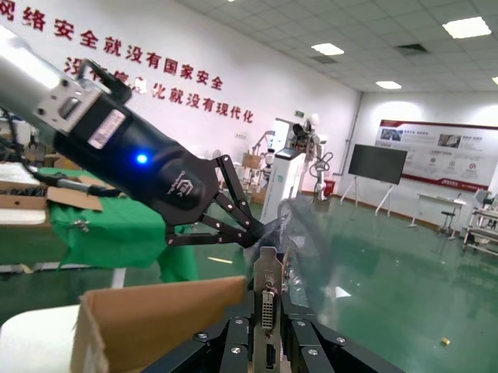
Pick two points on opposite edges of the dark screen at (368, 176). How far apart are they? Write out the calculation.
True span ≈ 118.5 cm
Endpoints: (348, 171), (398, 184)
Span in the image = sqrt((398 - 348)^2 + (184 - 171)^2) = 52 px
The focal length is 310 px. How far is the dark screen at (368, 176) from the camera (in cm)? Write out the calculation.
Depth = focal length * true span / span in the image = 310 * 118.5 / 52 = 706.4 cm
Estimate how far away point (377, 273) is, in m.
3.338
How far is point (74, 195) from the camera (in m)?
1.164
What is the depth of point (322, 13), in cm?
463.7
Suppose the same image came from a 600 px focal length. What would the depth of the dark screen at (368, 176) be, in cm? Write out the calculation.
Depth = focal length * true span / span in the image = 600 * 118.5 / 52 = 1367.3 cm
